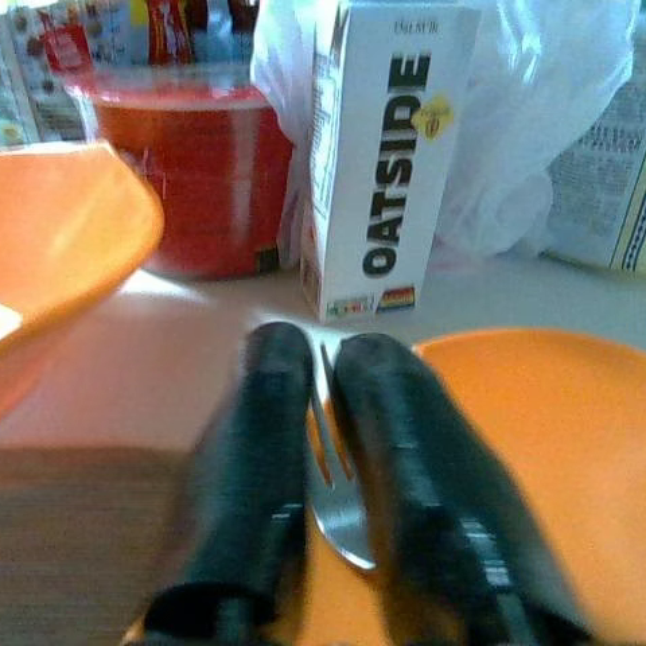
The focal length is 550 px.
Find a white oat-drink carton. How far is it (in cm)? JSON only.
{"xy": [390, 59], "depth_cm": 17.5}
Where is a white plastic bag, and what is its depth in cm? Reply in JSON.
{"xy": [552, 59], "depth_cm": 18.7}
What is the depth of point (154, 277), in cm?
26.4
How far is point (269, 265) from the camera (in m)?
0.26
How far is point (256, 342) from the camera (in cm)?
10.2
